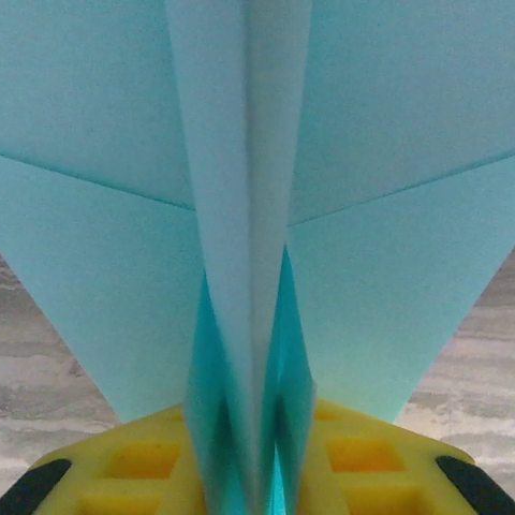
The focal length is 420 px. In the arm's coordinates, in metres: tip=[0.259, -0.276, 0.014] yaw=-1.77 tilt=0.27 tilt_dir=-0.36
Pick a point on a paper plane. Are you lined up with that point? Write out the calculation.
Paper plane: at (58, 161)
Spot straight below the gripper: (251, 416)
Gap right in the image ≈ -0.034 m
Gap up in the image ≈ 0.055 m
Image right, in the arm's axes = (cos(yaw), sin(yaw)) = (cos(-1.77), sin(-1.77)) = (-0.198, -0.980)
Image up, in the arm's axes = (-sin(yaw), cos(yaw)) = (0.980, -0.198)
Move = gap right × image right + gap up × image up = -0.034 × (-0.198, -0.980) + 0.055 × (0.980, -0.198) = (0.061, 0.022) m
Goal = tip + move = (0.259, -0.276) + (0.061, 0.022) = (0.320, -0.254) m
Distance to move = √(0.061² + 0.022²) = 0.065 m
Lined up (within 0.02 m)? 0.065 ≥ 0.02, so no
